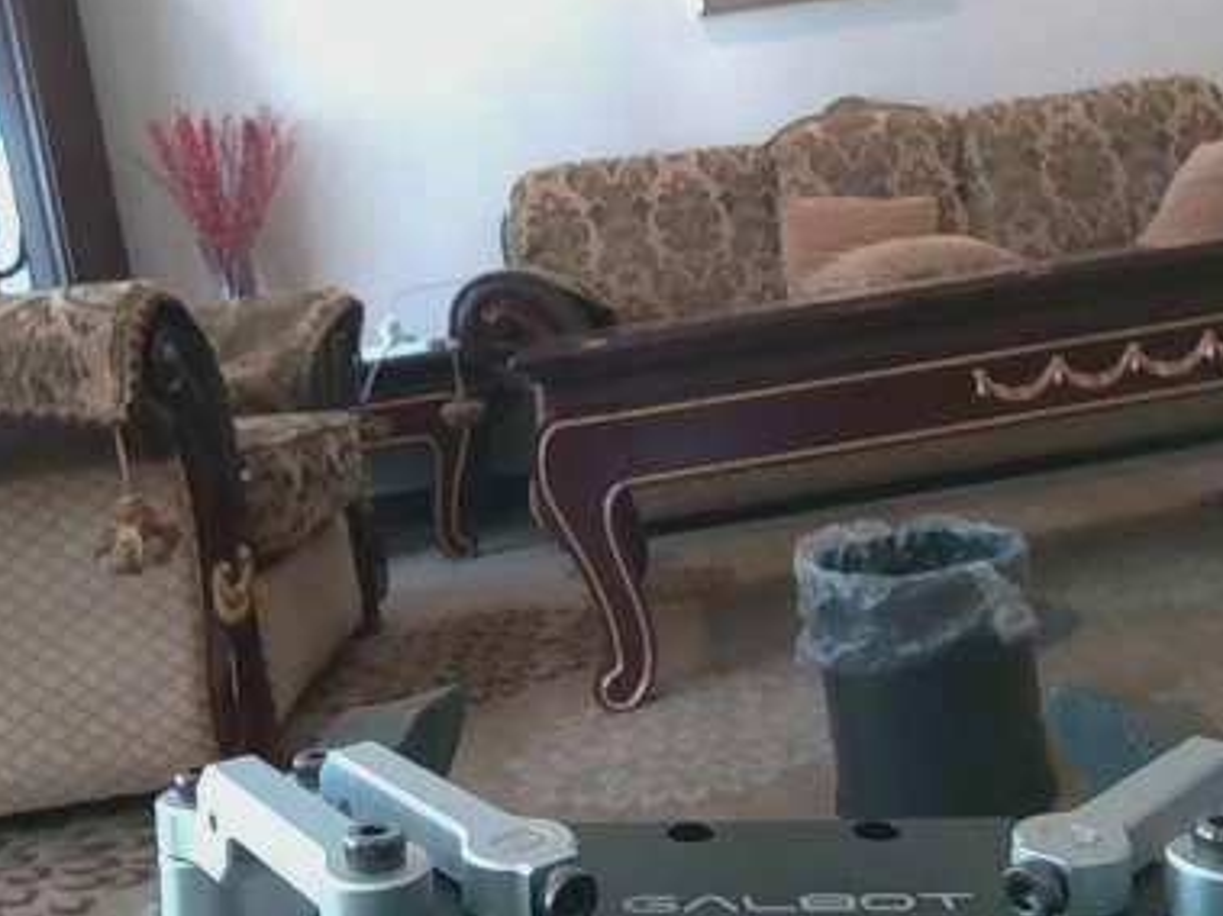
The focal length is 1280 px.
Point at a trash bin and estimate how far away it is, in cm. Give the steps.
Pixel: (918, 620)
Endpoints: (824, 682), (1032, 658)
Apparent span = √((1032 - 824)² + (682 - 658)²) = 209 px
Physical span ≈ 20.3 cm
Distance from the camera = focal length · physical span / apparent span = 1280 · 20.3 / 209 = 124.3 cm
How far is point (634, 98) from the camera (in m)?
3.832
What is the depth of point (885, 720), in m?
1.242
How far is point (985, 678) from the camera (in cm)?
120.0
